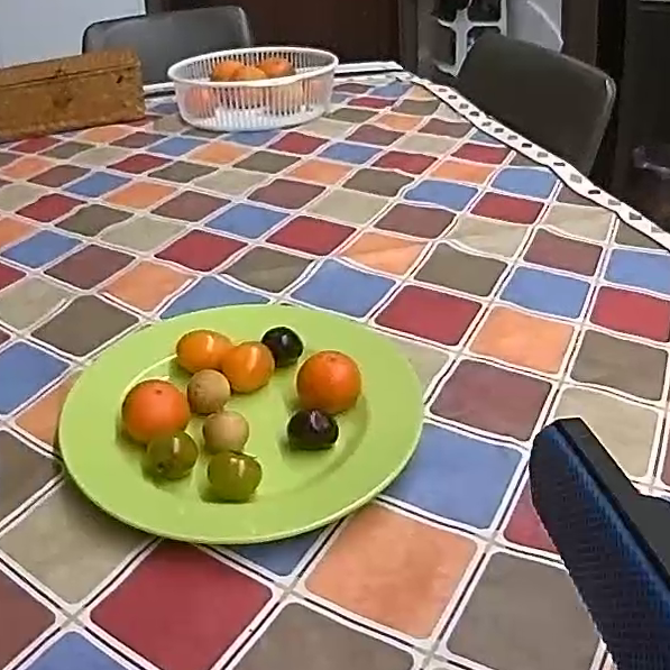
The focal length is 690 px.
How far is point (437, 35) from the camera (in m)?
2.35
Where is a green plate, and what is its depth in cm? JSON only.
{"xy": [361, 486], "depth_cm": 33.8}
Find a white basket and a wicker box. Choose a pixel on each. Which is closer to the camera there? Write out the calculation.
White basket: at (255, 88), depth ≈ 92.3 cm
Wicker box: at (64, 93), depth ≈ 102.5 cm
Compare the depths: 92.3 < 102.5
Closer to the camera: white basket
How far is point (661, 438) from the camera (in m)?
0.36
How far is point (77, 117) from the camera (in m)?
1.04
